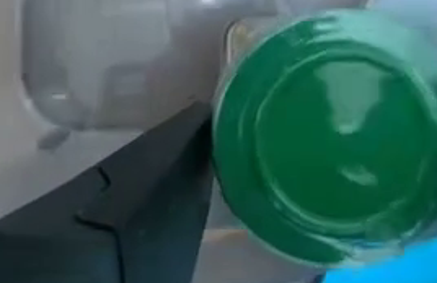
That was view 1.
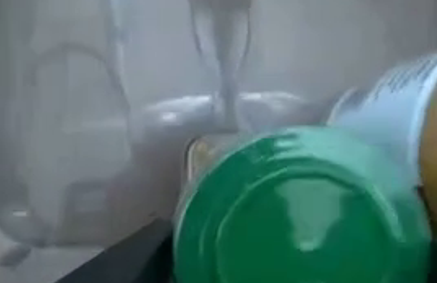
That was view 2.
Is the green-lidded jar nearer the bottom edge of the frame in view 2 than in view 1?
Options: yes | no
yes

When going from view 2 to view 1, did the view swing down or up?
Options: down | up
down

